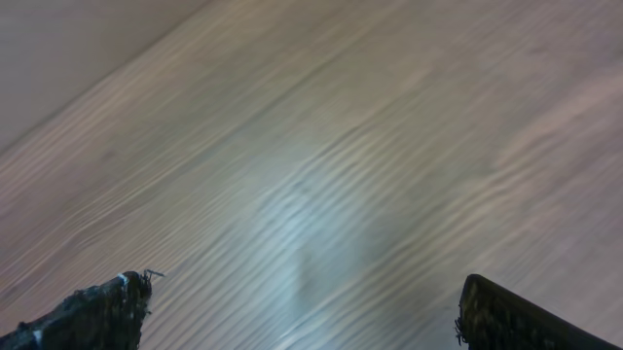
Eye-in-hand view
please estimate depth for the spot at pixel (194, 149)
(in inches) 14
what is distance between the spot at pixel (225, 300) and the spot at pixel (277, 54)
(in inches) 11
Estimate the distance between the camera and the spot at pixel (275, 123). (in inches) 14
